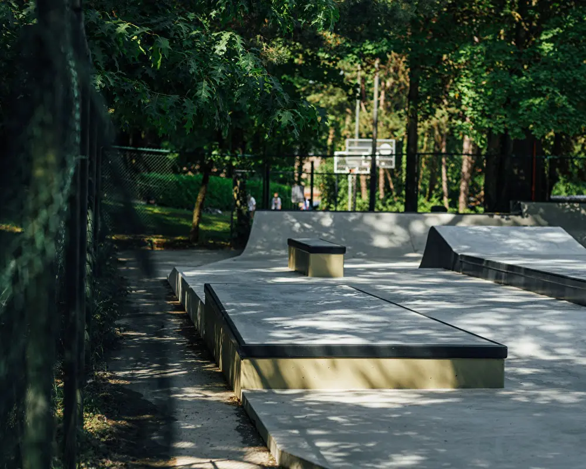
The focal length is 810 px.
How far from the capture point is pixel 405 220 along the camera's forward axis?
77.2 ft

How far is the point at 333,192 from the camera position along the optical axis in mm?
35938

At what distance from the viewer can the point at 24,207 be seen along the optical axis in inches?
91.2

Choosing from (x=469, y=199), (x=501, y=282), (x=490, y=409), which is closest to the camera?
(x=490, y=409)

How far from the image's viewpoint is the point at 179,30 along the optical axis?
284 inches

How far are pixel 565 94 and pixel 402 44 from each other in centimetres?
505

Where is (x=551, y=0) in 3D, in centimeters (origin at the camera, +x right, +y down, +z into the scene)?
(770, -698, 2416)

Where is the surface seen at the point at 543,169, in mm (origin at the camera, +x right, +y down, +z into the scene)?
(8017, -2072, 25922)

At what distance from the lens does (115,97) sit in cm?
713

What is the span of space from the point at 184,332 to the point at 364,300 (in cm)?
243

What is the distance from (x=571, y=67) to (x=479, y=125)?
2.88m

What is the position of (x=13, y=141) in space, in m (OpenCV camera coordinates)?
(-0.75, -0.25, 2.17)

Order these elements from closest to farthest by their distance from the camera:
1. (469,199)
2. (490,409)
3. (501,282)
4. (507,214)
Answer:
1. (490,409)
2. (501,282)
3. (507,214)
4. (469,199)

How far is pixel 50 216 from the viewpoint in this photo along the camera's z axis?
2436 mm

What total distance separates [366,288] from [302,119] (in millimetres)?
6752

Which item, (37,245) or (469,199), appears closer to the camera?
(37,245)

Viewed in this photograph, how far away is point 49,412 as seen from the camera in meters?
2.62

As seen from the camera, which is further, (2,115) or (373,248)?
(373,248)

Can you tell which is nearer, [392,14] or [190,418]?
[190,418]

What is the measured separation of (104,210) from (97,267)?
7336 mm

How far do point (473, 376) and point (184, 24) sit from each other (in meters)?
4.00

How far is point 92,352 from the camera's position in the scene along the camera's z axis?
777 centimetres

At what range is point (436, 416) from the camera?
5863mm
